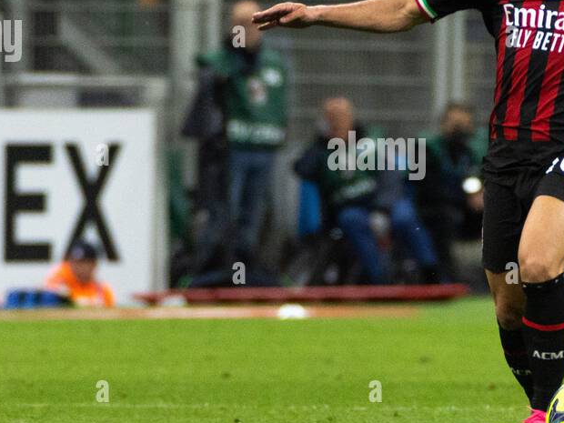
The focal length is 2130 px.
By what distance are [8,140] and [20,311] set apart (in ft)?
4.97

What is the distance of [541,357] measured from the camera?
289 inches

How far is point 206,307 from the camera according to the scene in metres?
16.4

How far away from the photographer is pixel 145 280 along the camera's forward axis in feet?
55.3

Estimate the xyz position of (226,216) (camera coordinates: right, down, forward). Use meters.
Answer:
(-0.46, 0.04, 17.48)

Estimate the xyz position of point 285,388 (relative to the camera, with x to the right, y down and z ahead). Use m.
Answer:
(0.02, 0.88, 10.50)

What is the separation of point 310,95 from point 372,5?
11239 mm

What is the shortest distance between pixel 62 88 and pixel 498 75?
33.9ft

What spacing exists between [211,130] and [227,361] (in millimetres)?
5530

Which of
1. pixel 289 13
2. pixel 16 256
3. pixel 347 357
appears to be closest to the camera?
pixel 289 13

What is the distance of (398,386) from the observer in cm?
1062

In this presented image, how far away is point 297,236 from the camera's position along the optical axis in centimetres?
1803

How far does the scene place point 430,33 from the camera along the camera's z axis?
18903 mm

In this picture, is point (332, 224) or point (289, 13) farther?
point (332, 224)

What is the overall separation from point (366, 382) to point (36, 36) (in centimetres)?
829

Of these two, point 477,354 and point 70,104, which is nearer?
point 477,354

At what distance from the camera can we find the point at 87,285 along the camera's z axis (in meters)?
16.5

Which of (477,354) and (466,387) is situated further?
(477,354)

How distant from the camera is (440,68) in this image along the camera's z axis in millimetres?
18901

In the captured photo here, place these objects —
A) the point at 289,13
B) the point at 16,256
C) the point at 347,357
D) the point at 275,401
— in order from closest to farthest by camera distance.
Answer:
the point at 289,13, the point at 275,401, the point at 347,357, the point at 16,256

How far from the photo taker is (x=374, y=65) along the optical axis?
19.0 metres

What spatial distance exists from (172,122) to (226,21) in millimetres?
1023

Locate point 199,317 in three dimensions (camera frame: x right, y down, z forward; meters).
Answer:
(-0.60, 0.77, 15.55)
